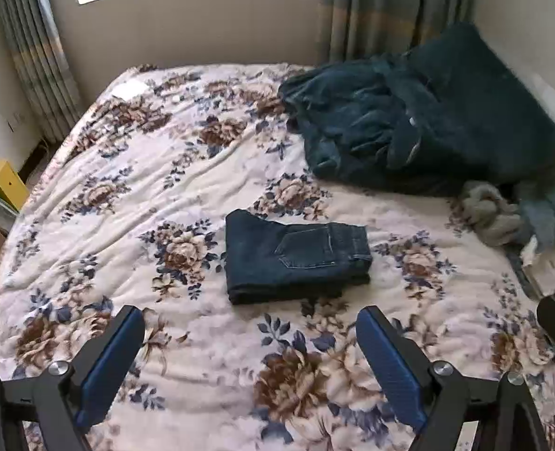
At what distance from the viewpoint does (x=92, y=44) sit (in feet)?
3.87

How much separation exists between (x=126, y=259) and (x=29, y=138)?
168.0 centimetres

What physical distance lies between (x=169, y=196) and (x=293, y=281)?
0.39 meters

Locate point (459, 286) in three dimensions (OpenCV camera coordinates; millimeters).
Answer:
(456, 148, 606)

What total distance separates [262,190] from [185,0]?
3.871 feet

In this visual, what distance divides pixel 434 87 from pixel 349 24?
0.60 meters

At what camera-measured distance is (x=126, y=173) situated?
746 millimetres

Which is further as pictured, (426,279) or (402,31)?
(402,31)

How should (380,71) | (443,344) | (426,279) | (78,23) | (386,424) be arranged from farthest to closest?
(78,23) > (380,71) > (426,279) > (443,344) > (386,424)

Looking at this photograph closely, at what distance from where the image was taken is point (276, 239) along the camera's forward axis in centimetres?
61.9

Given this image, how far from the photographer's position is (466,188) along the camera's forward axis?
2.403 ft

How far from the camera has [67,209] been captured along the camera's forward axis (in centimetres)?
65.5

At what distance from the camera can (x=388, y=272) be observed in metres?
0.62

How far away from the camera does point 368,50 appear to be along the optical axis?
125.0 centimetres

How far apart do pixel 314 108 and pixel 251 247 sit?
529 mm

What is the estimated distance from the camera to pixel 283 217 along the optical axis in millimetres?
688

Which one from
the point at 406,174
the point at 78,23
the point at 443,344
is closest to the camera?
the point at 443,344

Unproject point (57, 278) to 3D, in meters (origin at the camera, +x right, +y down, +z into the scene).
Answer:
(-0.512, 0.125, 0.528)

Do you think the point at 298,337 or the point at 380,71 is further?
the point at 380,71

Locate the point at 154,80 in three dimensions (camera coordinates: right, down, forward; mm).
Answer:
(-542, -662, 1105)

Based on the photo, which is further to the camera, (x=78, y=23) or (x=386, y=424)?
(x=78, y=23)

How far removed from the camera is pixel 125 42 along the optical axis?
3.988 ft

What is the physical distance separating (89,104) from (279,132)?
4.851ft
